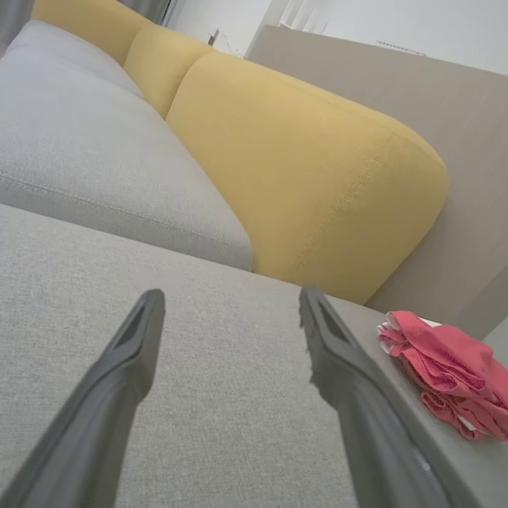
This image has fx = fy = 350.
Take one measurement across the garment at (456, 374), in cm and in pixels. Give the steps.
Real size ≈ 18.7 cm
Edges: (408, 311), (506, 440)
Apparent size = √((506 - 408)² + (440 - 311)²) = 162 px
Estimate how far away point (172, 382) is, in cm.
23.8
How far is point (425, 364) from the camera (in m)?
0.404
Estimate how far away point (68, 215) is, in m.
0.496
